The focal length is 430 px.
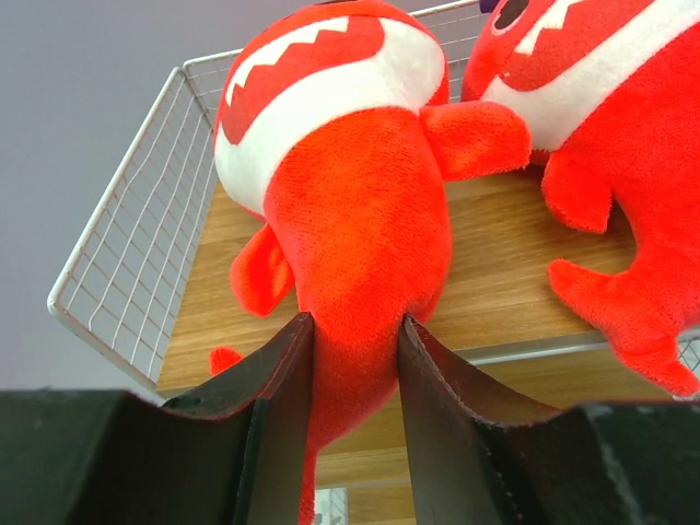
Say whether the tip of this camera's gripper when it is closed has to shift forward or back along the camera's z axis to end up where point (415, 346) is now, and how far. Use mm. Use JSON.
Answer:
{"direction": "back", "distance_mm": 40}

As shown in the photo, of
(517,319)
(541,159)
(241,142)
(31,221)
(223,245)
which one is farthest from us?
(31,221)

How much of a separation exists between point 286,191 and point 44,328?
497 mm

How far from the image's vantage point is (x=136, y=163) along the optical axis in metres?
0.217

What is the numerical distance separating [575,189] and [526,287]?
4.7cm

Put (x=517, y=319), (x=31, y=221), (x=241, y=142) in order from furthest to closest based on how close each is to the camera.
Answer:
1. (x=31, y=221)
2. (x=517, y=319)
3. (x=241, y=142)

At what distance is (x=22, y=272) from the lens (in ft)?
1.397

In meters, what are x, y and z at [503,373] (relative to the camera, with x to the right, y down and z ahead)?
(0.115, 0.083, 0.340)

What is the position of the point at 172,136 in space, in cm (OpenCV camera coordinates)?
(-11.2, -8.0, 25.6)

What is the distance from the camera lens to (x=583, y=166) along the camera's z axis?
187 millimetres

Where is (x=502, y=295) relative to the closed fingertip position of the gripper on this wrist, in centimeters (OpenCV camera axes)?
(6.6, -0.6, 4.4)

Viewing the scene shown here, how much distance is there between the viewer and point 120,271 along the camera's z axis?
18.9 cm

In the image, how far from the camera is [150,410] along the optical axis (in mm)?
39

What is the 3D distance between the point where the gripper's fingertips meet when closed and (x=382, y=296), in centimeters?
2.1

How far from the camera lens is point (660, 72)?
0.157m

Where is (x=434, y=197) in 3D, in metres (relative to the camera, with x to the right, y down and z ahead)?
(0.025, -0.024, 0.144)

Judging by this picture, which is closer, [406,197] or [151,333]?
[406,197]

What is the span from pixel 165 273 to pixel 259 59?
0.120 metres

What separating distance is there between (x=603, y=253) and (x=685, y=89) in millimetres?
72

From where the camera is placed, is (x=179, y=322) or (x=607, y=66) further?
(x=179, y=322)

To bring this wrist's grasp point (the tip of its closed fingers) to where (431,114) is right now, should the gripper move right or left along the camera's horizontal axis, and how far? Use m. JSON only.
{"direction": "right", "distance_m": 0.027}

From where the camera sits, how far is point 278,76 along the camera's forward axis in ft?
0.504

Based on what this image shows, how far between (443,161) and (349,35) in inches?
2.25

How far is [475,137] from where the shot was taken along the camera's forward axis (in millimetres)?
150

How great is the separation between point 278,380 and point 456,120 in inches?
4.31

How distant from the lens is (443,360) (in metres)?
0.098

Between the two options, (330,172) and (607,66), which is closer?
(330,172)
